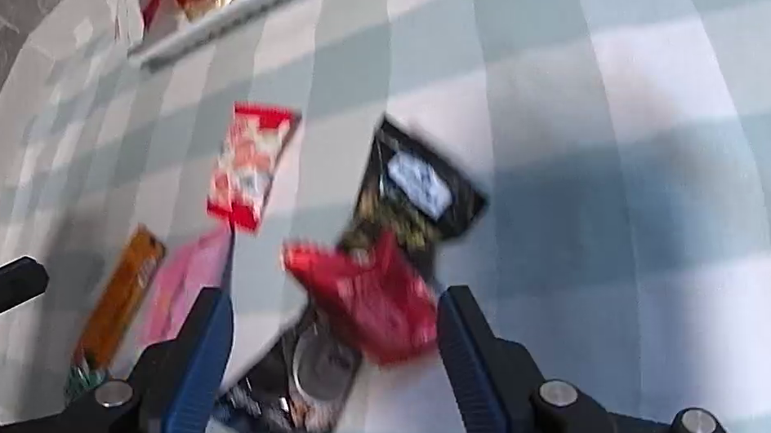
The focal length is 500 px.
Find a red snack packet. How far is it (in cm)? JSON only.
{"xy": [378, 302], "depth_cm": 14.9}
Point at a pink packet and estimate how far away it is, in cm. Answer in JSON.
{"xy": [197, 266], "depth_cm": 23.6}
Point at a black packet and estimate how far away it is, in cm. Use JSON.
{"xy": [287, 402], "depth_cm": 16.8}
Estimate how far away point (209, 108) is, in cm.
32.6
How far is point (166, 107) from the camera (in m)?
0.37
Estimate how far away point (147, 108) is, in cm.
38.4
